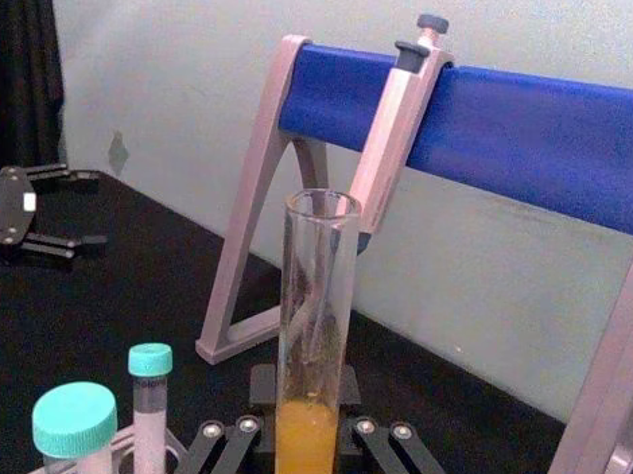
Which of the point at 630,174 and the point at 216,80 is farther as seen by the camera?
the point at 216,80

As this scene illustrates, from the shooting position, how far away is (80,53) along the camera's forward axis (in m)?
0.858

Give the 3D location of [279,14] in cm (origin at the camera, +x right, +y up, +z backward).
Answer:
(-3.9, 23.6, -54.8)

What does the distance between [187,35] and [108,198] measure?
0.924 ft

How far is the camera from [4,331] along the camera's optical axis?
0.459 m

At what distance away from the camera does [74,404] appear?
223 mm

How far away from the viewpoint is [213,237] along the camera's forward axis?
2.282 ft

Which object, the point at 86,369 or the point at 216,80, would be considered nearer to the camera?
the point at 86,369

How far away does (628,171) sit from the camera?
0.262 m

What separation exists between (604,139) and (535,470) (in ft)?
0.810

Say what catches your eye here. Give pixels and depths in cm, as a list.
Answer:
- tube (314, 321): 11.9 cm

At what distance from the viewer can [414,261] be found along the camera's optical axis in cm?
50.8

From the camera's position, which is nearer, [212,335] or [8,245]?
[8,245]

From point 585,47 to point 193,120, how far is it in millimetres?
475

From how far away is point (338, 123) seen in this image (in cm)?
37.5

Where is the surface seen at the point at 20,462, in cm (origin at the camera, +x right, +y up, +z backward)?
(-19.2, -14.7, -33.6)

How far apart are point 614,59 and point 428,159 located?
0.152 metres

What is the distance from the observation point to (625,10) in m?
0.350
